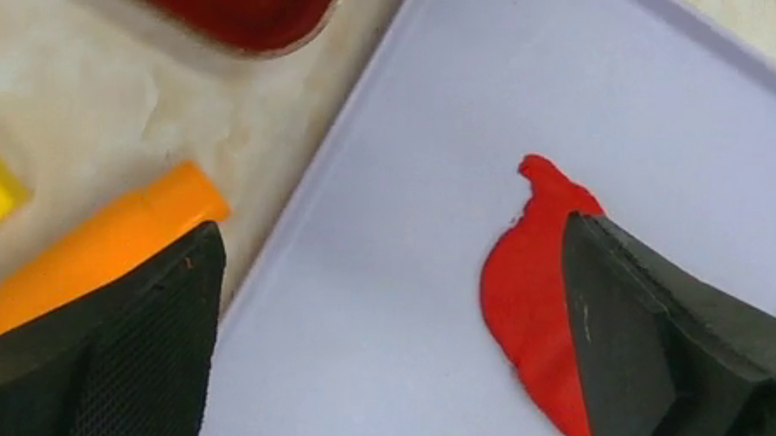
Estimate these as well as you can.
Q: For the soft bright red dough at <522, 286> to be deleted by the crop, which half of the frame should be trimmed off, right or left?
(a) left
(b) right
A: b
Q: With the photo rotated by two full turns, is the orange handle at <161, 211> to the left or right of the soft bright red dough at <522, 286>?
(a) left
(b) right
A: a
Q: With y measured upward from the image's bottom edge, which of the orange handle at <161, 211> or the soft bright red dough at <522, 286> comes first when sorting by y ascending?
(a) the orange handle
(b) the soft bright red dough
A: b
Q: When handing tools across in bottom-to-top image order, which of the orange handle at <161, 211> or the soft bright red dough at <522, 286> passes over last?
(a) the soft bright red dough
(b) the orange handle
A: b
